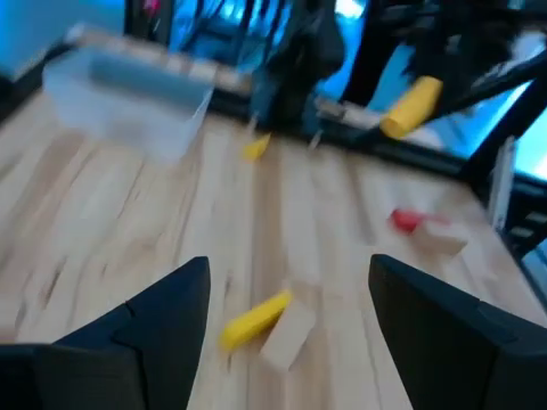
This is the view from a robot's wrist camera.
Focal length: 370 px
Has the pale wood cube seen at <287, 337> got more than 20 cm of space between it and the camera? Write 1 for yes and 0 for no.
1
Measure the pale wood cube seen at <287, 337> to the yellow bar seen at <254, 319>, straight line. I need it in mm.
About 35 mm, straight-line.
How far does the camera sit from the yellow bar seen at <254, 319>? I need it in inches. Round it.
The yellow bar seen at <254, 319> sits about 13 in away.
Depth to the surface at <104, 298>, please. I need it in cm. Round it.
I'd say 31 cm.
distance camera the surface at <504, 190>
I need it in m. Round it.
The camera is 0.63 m from the surface at <504, 190>.
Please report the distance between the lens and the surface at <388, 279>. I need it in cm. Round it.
The depth is 9 cm.
